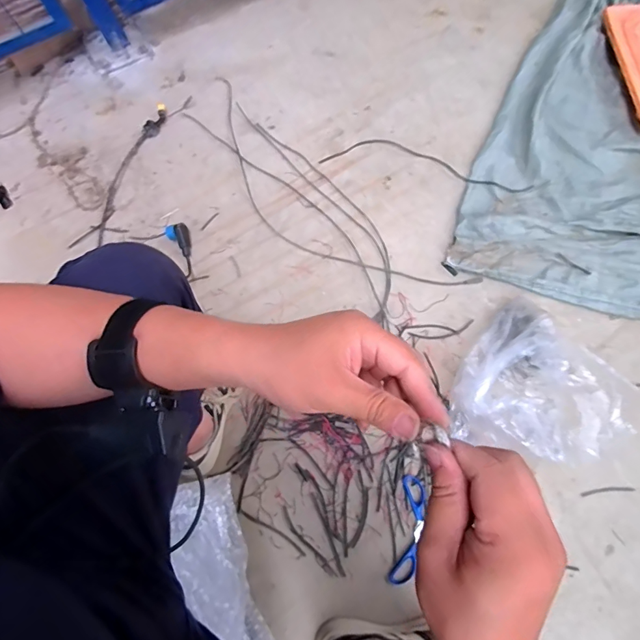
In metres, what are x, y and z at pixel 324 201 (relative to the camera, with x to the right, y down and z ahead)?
(0.011, -0.262, 0.931)

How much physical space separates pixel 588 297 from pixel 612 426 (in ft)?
0.918

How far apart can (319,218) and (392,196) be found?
0.549 feet

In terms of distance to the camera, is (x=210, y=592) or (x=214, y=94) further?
(x=214, y=94)

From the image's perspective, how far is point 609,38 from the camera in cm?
98.7

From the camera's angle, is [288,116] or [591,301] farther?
[288,116]

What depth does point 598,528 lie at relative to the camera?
2.454 feet

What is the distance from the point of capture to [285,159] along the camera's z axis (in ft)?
3.141

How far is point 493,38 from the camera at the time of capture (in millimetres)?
1038

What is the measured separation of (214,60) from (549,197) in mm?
855

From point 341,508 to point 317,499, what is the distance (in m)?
0.046

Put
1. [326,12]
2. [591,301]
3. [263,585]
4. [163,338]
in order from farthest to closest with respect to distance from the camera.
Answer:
[326,12] > [591,301] > [263,585] > [163,338]

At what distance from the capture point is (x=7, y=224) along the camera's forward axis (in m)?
0.947

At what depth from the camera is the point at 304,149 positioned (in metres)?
0.963

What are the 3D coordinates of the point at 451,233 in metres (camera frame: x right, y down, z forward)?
(0.275, -0.181, 0.884)

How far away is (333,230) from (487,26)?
676mm

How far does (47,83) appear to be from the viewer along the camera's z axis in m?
1.049

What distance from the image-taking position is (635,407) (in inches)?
31.14

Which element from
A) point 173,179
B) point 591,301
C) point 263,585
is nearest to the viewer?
point 263,585

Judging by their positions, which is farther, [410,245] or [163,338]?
[410,245]

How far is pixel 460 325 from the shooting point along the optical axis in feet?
2.752

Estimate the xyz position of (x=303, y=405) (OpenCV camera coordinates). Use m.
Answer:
(-0.010, 0.052, 0.255)

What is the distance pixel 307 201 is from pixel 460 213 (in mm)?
329
